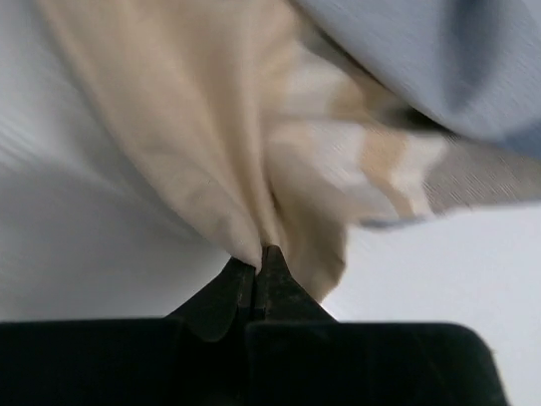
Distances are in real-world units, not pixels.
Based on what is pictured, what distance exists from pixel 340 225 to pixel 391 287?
63 millimetres

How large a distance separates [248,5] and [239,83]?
2.9 centimetres

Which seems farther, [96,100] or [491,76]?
[491,76]

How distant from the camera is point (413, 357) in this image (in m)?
0.032

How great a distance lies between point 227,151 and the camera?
0.149 m

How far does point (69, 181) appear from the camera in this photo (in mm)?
134

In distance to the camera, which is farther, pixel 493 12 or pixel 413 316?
pixel 413 316

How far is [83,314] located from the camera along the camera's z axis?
0.447 ft

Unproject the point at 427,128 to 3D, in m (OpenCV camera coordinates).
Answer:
(0.076, -0.036, 0.186)

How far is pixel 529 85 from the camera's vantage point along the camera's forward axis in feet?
0.532

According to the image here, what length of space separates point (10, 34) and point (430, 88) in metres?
0.155

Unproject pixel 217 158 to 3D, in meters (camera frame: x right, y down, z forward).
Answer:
(-0.020, -0.017, 0.147)

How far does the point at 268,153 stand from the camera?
0.514 ft

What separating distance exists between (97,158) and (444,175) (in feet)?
0.549

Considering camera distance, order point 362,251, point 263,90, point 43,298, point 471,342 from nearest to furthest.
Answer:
1. point 471,342
2. point 43,298
3. point 263,90
4. point 362,251

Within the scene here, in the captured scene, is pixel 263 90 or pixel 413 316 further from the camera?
pixel 413 316

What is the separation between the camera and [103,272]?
13.9 cm

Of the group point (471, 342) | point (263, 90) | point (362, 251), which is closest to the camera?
point (471, 342)

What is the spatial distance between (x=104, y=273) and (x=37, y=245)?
2.3 centimetres

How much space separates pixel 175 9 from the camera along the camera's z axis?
0.452 ft

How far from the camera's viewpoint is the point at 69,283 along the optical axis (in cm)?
13.4

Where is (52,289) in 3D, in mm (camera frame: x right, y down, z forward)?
(-74, 29, 132)
